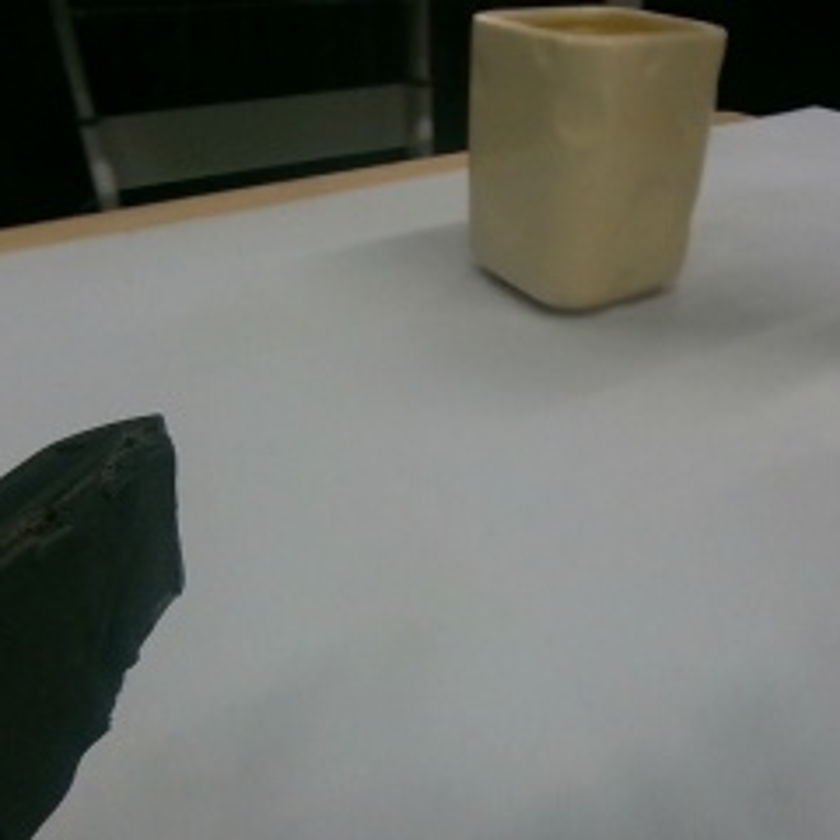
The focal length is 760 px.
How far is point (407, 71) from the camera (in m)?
1.825
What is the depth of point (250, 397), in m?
0.276
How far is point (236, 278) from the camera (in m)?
0.362
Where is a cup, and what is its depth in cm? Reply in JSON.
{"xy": [589, 75], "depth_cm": 27.4}
